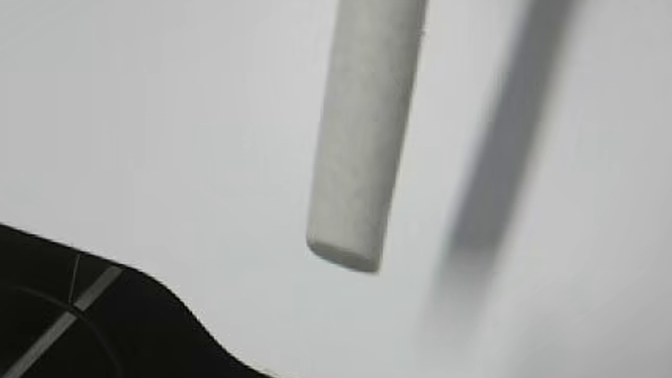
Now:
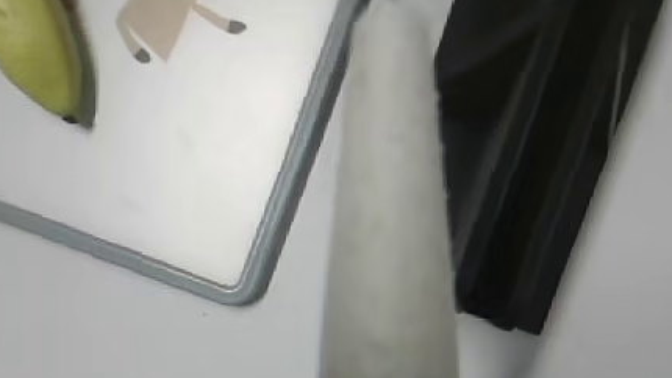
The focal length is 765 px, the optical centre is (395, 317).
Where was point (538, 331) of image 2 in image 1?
out of view
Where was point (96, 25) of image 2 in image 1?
out of view
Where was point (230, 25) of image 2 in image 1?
out of view
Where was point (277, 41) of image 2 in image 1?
out of view
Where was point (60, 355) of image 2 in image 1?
[51, 25]
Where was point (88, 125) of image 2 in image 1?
out of view
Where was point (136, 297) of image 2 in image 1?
out of view
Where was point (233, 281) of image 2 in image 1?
out of view
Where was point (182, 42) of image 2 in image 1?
out of view
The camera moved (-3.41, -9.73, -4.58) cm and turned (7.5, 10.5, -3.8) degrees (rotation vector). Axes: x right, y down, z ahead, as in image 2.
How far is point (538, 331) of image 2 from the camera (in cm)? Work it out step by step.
Match in image 1: out of view, so can't triangulate
Estimated depth: about 31.4 cm
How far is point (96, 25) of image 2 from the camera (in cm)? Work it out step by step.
Match in image 1: out of view, so can't triangulate
Estimated depth: about 30.1 cm
